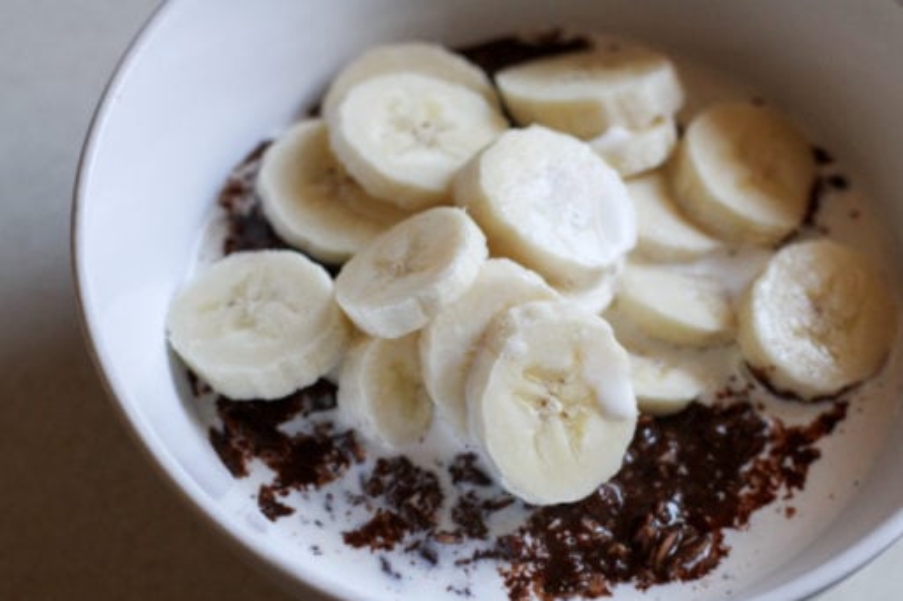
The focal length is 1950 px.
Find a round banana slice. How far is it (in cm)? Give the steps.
Position in the image: (551, 402)
Opposite edges: (540, 302), (561, 501)
Size in pixels = √((561 − 540)² + (501 − 302)²) = 200 px
Physical size ≈ 3.2 cm
Depth = focal length × physical size ÷ size in pixels = 1950 × 3.2 ÷ 200 = 31.2 cm
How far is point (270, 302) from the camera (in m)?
0.32
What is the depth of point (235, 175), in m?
0.36
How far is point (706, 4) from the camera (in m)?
0.37
